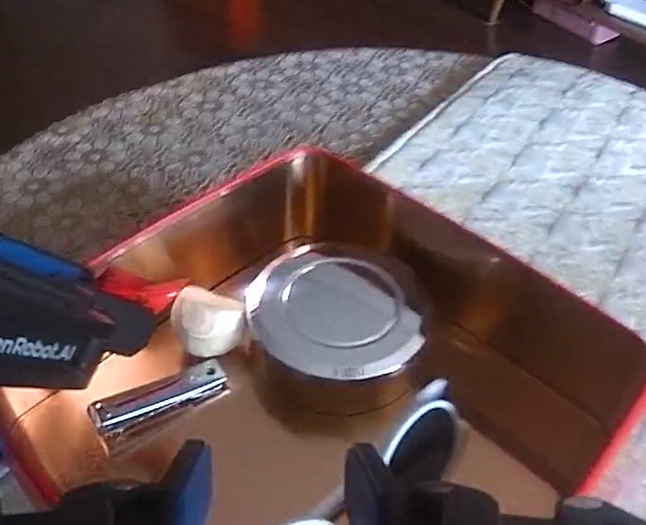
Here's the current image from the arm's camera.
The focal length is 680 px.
(1) How much farther off is the spot at pixel (619, 69) than the nail clipper near (159, 401)?
Solution: around 1.399 meters
(2) Tell me which of the spot at pixel (552, 12) and the spot at pixel (617, 99) sits nearer to the lens.
Solution: the spot at pixel (617, 99)
(3) the depth at the spot at pixel (226, 97)?
Solution: around 0.477 meters
(4) how much further back is the spot at pixel (553, 15) compared to the spot at pixel (48, 160)
Solution: around 1.390 meters
